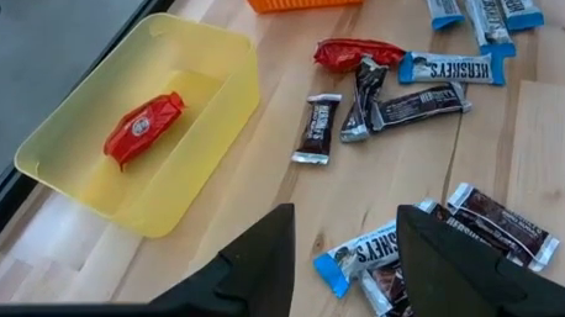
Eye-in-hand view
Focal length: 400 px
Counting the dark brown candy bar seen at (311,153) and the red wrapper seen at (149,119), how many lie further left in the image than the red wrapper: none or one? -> none
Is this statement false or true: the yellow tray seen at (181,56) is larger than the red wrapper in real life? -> true
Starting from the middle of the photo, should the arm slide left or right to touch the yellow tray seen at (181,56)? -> left
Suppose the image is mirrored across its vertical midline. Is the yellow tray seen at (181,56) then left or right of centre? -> right
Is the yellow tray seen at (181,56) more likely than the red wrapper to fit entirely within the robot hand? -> no
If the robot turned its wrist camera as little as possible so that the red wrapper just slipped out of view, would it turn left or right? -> right
